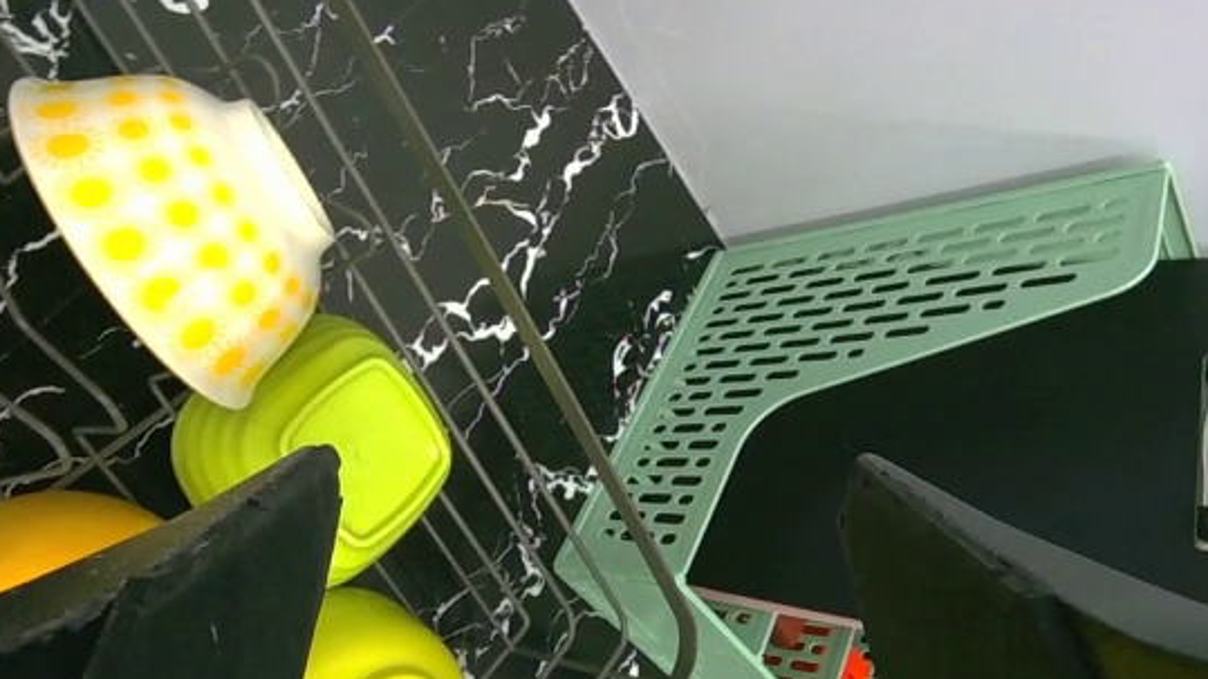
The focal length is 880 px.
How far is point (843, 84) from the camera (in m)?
0.485
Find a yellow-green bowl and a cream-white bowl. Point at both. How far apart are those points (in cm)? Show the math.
Yellow-green bowl: at (339, 388), depth ≈ 32.8 cm
Cream-white bowl: at (173, 191), depth ≈ 24.4 cm
Difference in the image plane ≈ 6.2 cm
Depth difference = 32.8 - 24.4 = 8.4 cm
Distance = √(difference in the image plane² + depth difference²) = √(6.2² + 8.4²) = 10.4 cm
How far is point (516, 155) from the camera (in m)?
0.490
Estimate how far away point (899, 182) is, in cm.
51.5
